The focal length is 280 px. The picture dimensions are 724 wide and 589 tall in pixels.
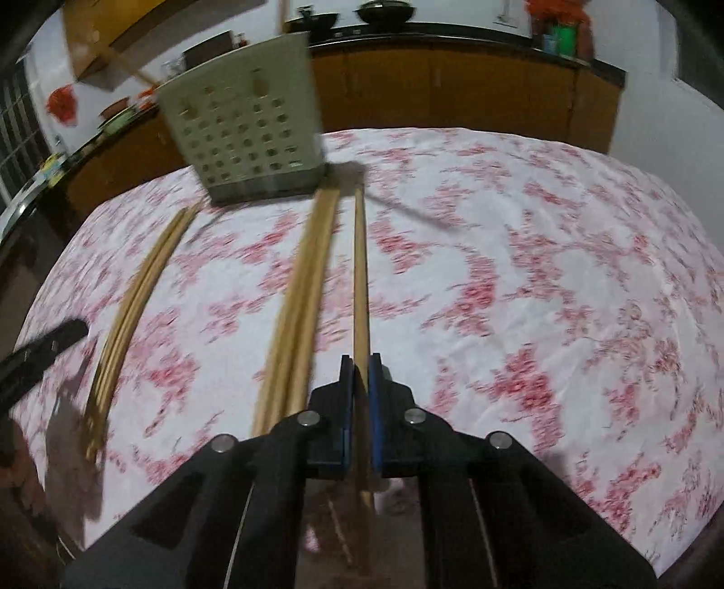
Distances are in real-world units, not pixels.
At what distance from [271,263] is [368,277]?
0.231 feet

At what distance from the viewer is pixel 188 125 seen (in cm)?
17.5

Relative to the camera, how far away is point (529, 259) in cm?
16.2

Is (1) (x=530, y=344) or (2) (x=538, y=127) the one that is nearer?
(1) (x=530, y=344)

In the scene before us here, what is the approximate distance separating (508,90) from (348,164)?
4.337ft

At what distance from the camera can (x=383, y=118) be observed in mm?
1173

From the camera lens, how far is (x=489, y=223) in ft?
0.618

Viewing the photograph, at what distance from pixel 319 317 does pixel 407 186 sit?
14.5 centimetres

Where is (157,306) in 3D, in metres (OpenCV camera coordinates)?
(-0.160, 0.009, 0.177)

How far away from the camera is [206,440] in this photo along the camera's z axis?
11.5 centimetres

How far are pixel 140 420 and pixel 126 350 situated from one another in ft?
0.210

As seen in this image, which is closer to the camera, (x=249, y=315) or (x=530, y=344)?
(x=530, y=344)

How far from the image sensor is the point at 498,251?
0.169 meters

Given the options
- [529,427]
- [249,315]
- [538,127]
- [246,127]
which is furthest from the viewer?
[538,127]

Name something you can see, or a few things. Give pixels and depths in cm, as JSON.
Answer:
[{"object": "single chopstick", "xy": [361, 272], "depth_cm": 17.1}]

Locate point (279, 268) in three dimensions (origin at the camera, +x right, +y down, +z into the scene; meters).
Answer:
(-0.055, -0.018, 0.182)

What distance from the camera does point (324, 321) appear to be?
153 millimetres

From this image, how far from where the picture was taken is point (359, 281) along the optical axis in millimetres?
167
